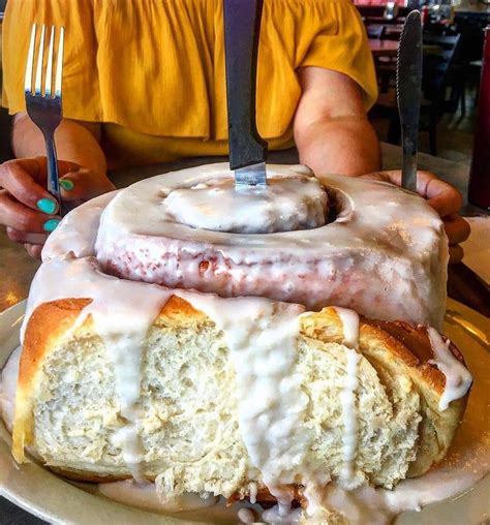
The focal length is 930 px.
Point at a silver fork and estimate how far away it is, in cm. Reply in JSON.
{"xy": [47, 100], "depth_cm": 69.4}
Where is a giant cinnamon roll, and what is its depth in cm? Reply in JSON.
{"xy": [282, 263], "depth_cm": 48.6}
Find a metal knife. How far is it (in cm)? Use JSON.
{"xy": [410, 93], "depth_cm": 61.5}
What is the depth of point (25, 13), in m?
0.879
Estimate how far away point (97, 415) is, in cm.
48.8
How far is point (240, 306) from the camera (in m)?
0.466
